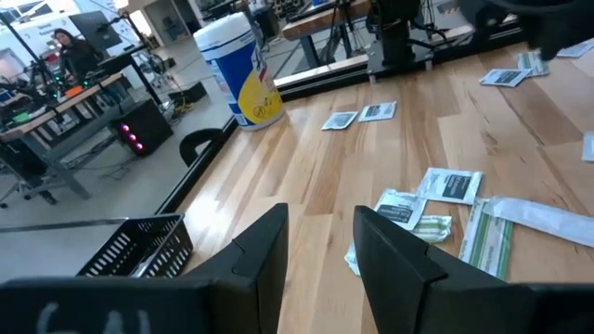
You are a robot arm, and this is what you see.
Are the gripper's fingertips right or left of the green strip seen at [484, 222] from this viewpoint?
Answer:
Left
Is moving the gripper left a move toward the plain white packet seen at [549, 219]? Yes or no?
Answer:
No
Is 20 cm forward too short, in the sense that the gripper's fingertips would stop short of the plain white packet seen at [549, 219]? Yes or no?
Answer:
No
